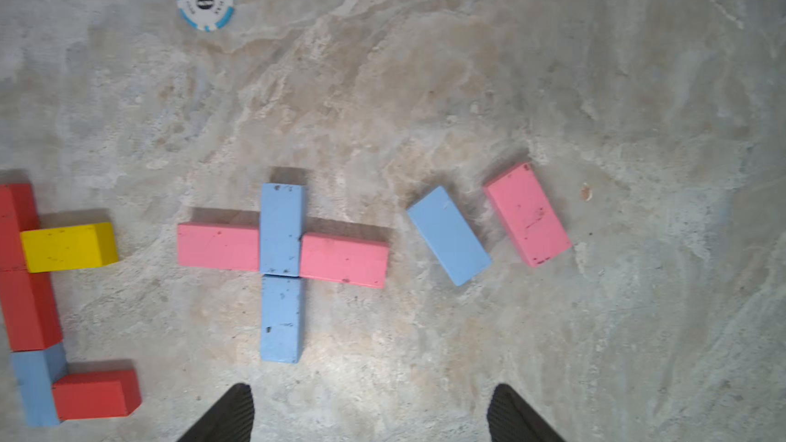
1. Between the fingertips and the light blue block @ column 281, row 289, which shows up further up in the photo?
the light blue block @ column 281, row 289
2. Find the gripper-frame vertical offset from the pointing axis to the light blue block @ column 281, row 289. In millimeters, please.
53 millimeters down
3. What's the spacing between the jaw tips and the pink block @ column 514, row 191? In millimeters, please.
158 millimeters
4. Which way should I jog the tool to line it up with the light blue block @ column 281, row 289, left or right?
left
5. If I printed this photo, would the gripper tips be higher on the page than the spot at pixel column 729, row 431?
yes
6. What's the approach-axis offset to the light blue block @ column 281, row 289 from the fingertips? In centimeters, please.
11.5 centimeters
